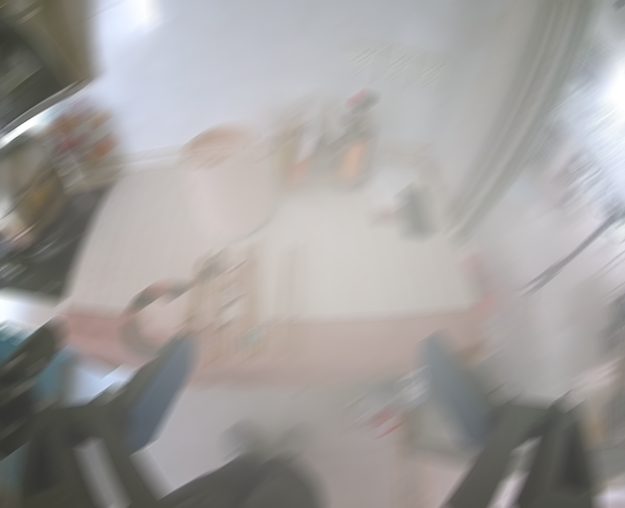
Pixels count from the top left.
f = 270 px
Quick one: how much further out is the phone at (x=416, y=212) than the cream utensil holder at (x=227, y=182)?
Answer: About 22.1 cm.
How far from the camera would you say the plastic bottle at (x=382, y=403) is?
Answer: It's about 99.7 cm away.
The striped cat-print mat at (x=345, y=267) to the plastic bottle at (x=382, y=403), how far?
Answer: I'd say 75.6 cm.
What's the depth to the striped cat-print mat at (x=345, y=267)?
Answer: Close to 59.7 cm.
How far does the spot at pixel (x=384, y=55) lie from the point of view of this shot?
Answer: I'd say 48.9 cm.
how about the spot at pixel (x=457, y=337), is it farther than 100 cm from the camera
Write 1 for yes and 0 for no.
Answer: 0
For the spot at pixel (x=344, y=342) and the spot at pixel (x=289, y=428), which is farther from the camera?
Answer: The spot at pixel (x=289, y=428) is more distant.
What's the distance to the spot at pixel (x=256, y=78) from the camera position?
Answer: 54.6 cm or so.
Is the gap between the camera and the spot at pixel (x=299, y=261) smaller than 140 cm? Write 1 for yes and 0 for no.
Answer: 1
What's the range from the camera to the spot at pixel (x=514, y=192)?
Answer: Roughly 53.2 cm.
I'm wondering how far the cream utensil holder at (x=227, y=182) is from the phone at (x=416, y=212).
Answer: roughly 48.8 cm
